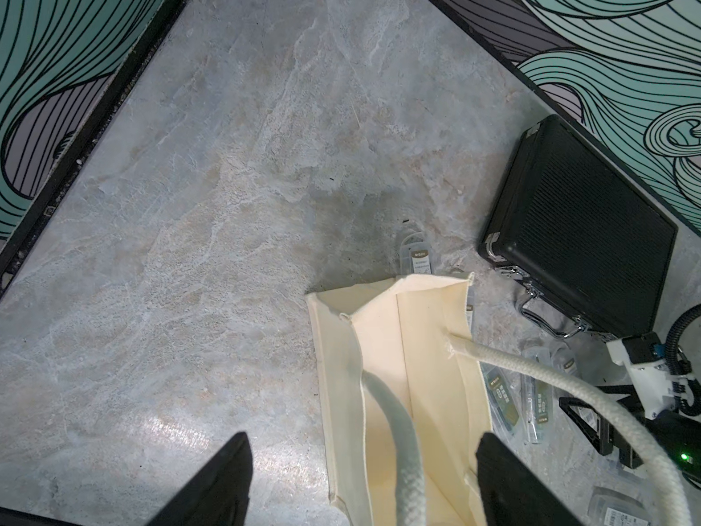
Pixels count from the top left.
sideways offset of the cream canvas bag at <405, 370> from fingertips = 5cm to the right
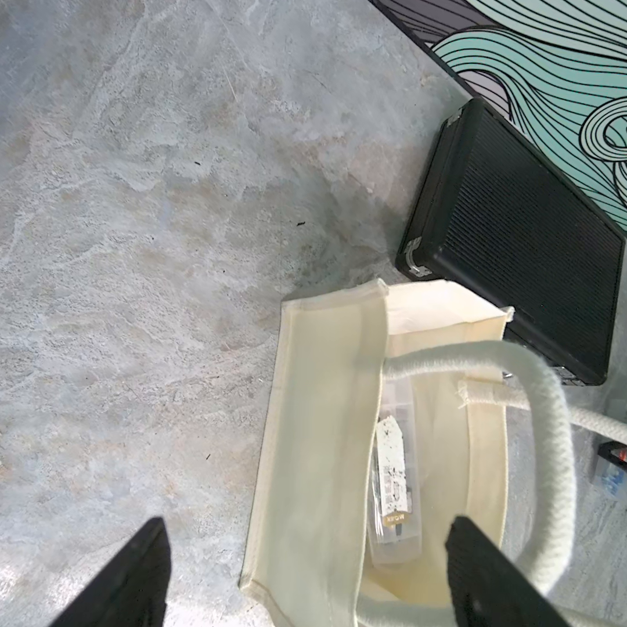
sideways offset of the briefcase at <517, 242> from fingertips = 24cm to the right
